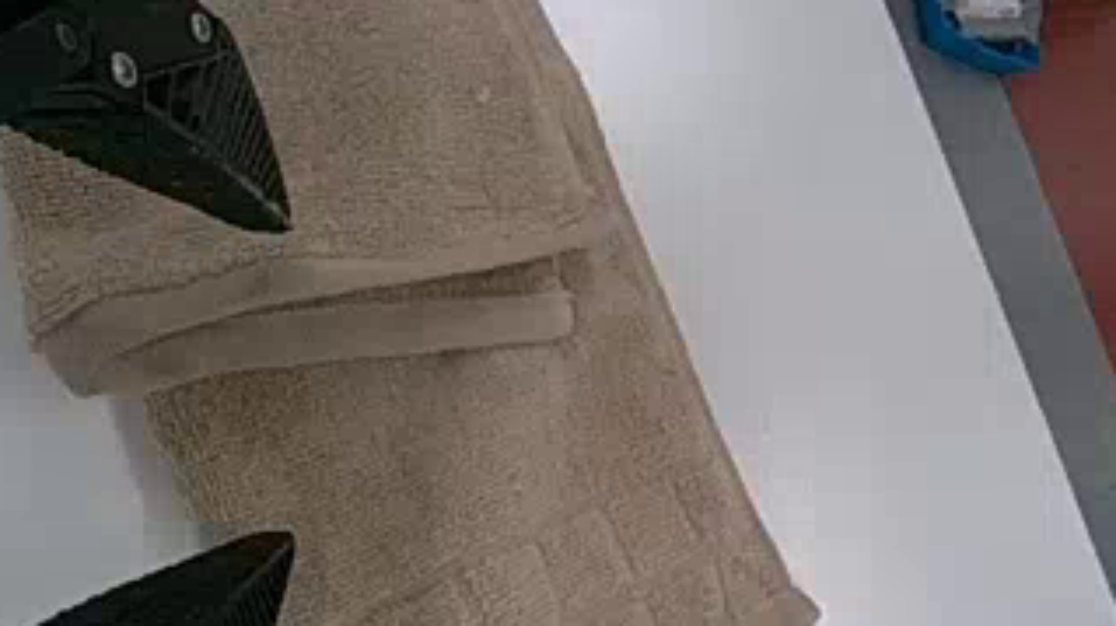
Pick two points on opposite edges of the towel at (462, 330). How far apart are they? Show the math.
Physical size ≈ 17.2 cm
Edge pixels: (178, 481), (638, 237)
Size in the image = sqrt((638 - 178)^2 + (481 - 237)^2) = 521 px
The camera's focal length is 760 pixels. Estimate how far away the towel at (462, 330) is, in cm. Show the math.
Depth = focal length * physical size / size in the image = 760 * 17.2 / 521 = 25.1 cm
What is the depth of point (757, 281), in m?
0.310
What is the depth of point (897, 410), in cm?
32.2
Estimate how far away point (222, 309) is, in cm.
20.5
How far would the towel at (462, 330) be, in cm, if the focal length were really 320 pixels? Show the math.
Depth = focal length * physical size / size in the image = 320 * 17.2 / 521 = 10.6 cm
